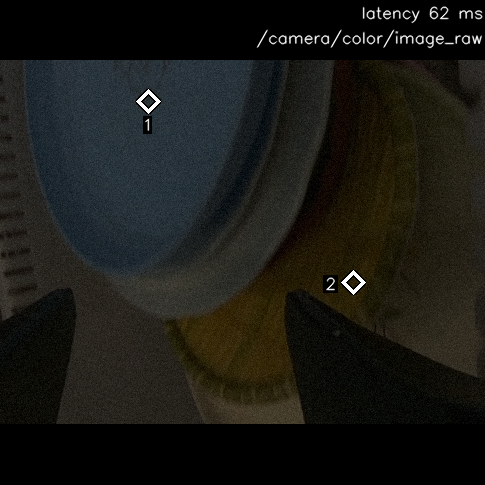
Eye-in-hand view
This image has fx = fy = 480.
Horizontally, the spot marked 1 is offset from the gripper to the left.
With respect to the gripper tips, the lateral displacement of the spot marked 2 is 66 mm to the right.
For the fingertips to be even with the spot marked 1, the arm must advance 105 mm.
